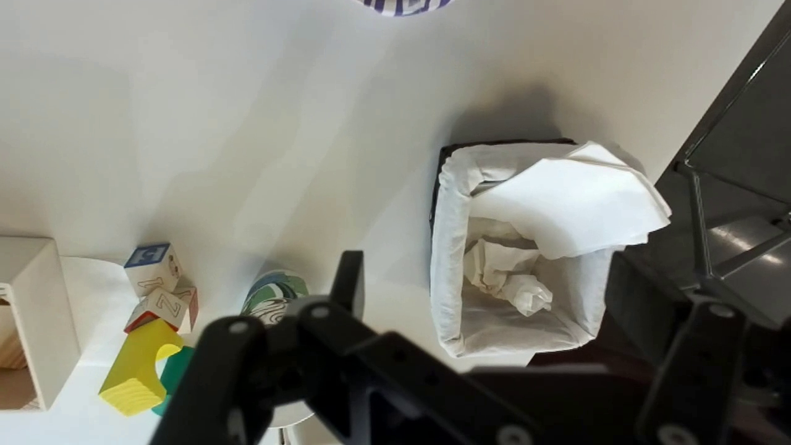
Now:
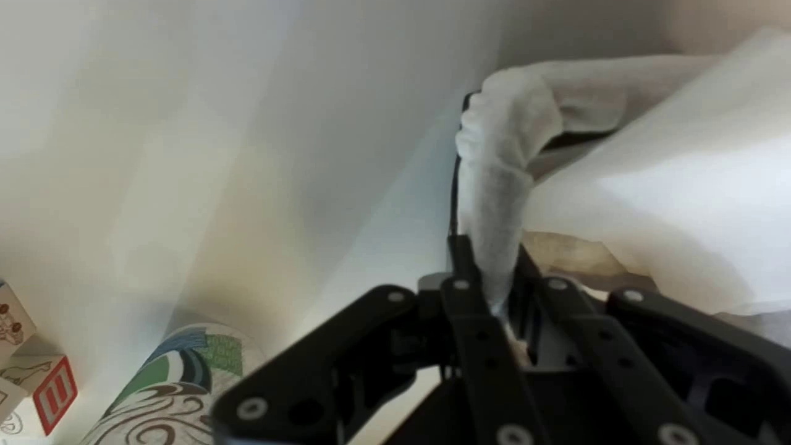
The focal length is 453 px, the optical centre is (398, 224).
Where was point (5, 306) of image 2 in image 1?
[171, 256]
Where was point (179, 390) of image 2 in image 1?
[285, 301]
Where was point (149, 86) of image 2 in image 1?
[272, 140]
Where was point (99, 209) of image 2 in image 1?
[233, 203]
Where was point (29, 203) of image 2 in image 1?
[194, 199]
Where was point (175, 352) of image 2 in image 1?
[273, 284]
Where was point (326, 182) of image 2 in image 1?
[360, 191]
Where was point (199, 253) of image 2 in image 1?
[284, 229]
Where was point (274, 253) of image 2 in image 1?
[326, 229]
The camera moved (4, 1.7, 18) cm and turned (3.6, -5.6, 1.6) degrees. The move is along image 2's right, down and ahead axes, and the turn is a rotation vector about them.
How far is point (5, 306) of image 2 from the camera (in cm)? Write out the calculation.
In image 1: (171, 256)
Lens distortion: small
With the camera's turn undone = (171, 256) rotated by (-3.6, 5.6, -1.6) degrees = (224, 288)
Shift in x = 224 - 5 = 219 px
Pixels from centre = 224 - 398 = -174 px
Depth = (focal length * move right - pixels from centre * move ahead) / shift = (453 * 4 - (-174) * 18) / 219 = (1812 - (-3132)) / 219 = 4944 / 219 = 22.6 cm
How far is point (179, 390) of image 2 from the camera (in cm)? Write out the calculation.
In image 1: (285, 301)
Lens distortion: small
With the camera's turn undone = (285, 301) rotated by (-3.6, 5.6, -1.6) degrees = (332, 331)
Shift in x = 332 - 179 = 153 px
Pixels from centre = 332 - 398 = -66 px
Depth = (focal length * move right - pixels from centre * move ahead) / shift = (453 * 4 - (-66) * 18) / 153 = (1812 - (-1188)) / 153 = 3000 / 153 = 19.6 cm
